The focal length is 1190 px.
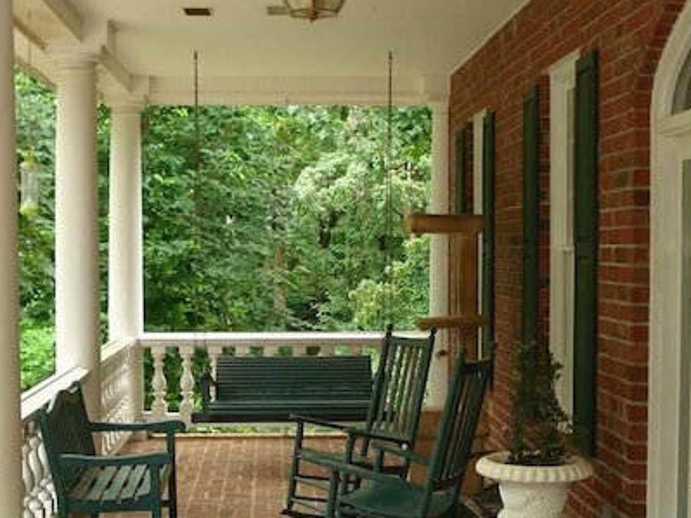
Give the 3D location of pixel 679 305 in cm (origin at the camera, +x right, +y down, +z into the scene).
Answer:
(134, 19, 484)

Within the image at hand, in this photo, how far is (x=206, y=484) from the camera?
8.07 metres

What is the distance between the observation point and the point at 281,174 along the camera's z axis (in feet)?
62.0

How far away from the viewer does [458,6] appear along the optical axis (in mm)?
7299

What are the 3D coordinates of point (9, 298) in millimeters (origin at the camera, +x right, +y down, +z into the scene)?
(-1439, 170, 5061)

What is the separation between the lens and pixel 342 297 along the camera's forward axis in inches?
761

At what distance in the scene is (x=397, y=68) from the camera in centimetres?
997

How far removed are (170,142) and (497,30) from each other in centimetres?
955

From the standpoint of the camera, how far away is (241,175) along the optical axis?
58.8ft

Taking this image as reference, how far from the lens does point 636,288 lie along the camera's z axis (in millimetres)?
5043

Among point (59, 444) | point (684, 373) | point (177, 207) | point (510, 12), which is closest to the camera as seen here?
point (684, 373)

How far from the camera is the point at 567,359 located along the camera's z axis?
6.36m

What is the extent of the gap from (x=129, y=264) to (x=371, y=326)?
865 centimetres

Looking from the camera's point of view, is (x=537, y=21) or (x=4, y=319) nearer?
(x=4, y=319)

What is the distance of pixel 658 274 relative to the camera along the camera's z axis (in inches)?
195

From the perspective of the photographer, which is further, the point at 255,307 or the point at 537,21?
the point at 255,307

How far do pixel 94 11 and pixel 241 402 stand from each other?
2829 mm

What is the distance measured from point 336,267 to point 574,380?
13465 millimetres

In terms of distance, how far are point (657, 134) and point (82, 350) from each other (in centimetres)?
435

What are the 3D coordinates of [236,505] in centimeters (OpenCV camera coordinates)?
(-68, 154, 742)

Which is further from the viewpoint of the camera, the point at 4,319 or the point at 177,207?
the point at 177,207

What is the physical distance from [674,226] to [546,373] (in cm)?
89

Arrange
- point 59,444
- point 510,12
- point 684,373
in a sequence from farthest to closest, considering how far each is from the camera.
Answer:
point 510,12 > point 59,444 > point 684,373
